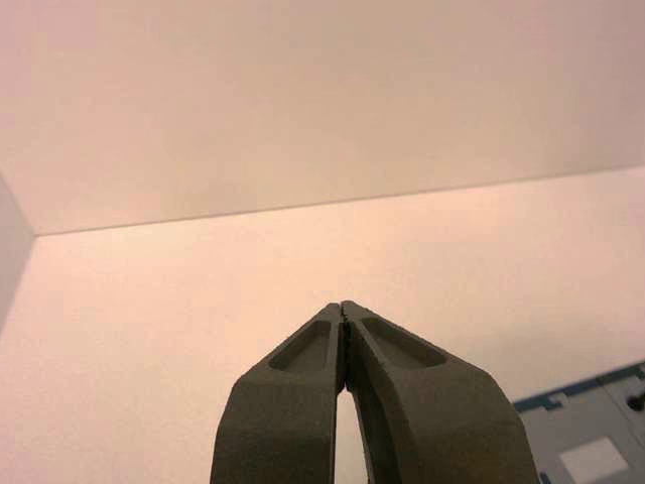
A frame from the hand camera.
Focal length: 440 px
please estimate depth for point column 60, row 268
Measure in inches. Around 22.6 inches.
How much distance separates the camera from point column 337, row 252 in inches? It's 23.4 inches away.
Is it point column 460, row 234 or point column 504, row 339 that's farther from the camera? It's point column 460, row 234.
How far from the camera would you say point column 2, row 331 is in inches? It's roughly 20.0 inches from the lens.
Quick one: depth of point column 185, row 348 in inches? The camera is 19.5 inches from point column 185, row 348.
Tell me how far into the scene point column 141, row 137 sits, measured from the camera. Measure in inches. 21.4 inches.
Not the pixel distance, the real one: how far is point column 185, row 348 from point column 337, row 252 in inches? It's about 9.0 inches.
